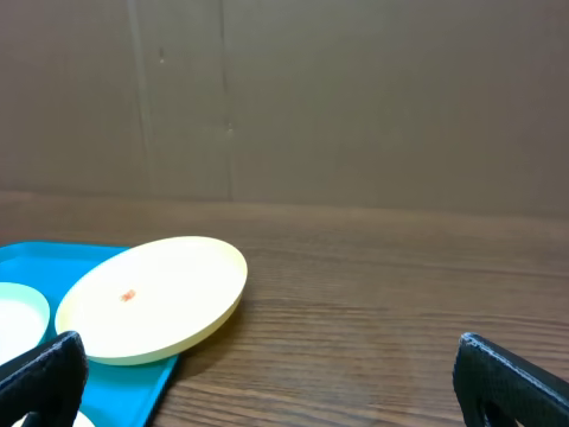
Please report the distance between the lens and pixel (199, 107). Give it in cm. It's roughly 59.9 cm from the lens.
how far away is pixel (366, 222) from the camera in this shot
Give it in cm. 57.6 cm.
From this vantage point, how far off is pixel (211, 101) in cm? It's 59.3 cm away.
